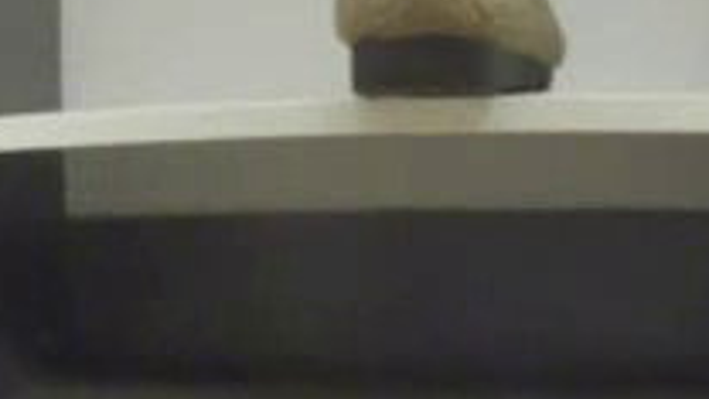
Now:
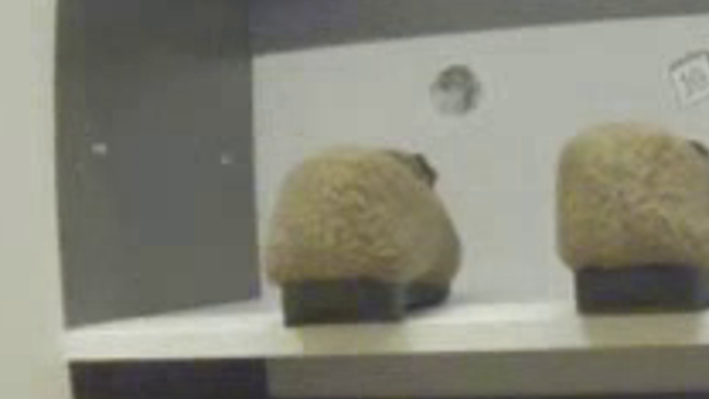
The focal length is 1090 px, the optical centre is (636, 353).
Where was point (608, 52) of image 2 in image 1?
out of view
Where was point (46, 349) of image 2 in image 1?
out of view
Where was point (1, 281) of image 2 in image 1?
out of view
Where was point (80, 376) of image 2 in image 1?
out of view
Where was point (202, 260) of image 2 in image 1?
out of view
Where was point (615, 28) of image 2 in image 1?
out of view
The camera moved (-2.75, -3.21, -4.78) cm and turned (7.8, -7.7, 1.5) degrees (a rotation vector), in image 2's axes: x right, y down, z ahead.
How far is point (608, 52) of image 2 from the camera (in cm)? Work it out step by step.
In image 1: out of view, so can't triangulate
Depth by eye ≈ 71.4 cm
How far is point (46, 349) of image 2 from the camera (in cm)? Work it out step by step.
In image 1: out of view, so can't triangulate
Depth by eye ≈ 49.3 cm
